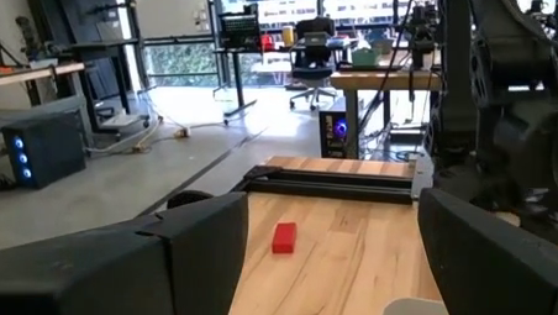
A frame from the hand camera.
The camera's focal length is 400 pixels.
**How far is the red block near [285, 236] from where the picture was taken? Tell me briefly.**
From the lens, the red block near [285, 236] is about 59.7 cm away.

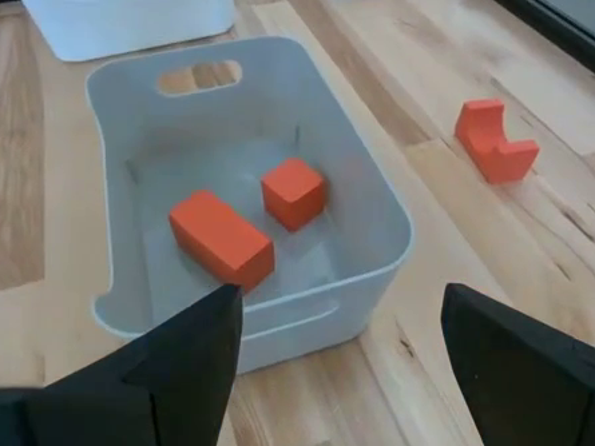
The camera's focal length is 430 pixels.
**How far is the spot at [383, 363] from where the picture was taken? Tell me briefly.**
From the lens, the spot at [383, 363] is about 23.2 cm away.

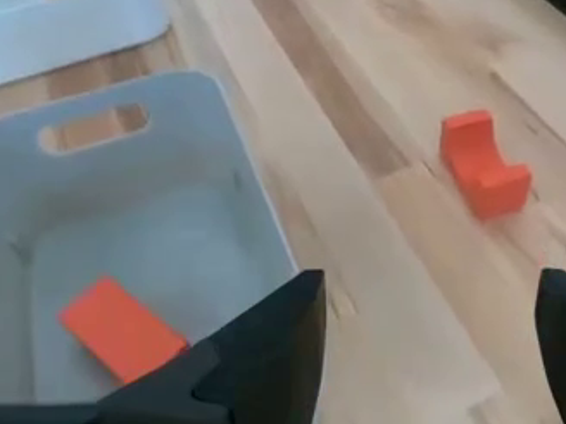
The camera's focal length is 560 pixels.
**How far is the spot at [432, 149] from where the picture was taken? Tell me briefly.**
From the lens, the spot at [432, 149] is about 35.5 cm away.

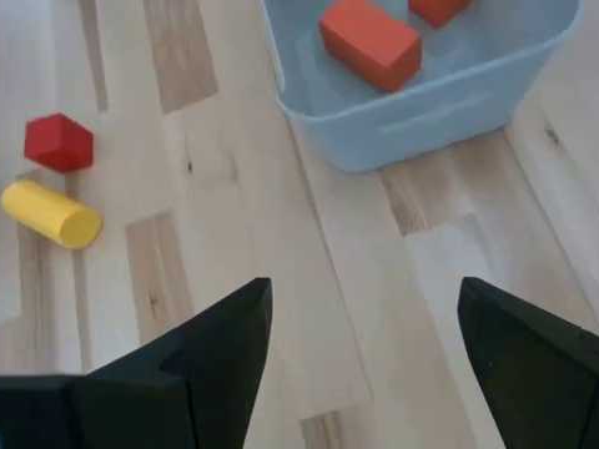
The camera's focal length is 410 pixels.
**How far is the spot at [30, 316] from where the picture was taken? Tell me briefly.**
From the lens, the spot at [30, 316] is about 29.0 cm away.

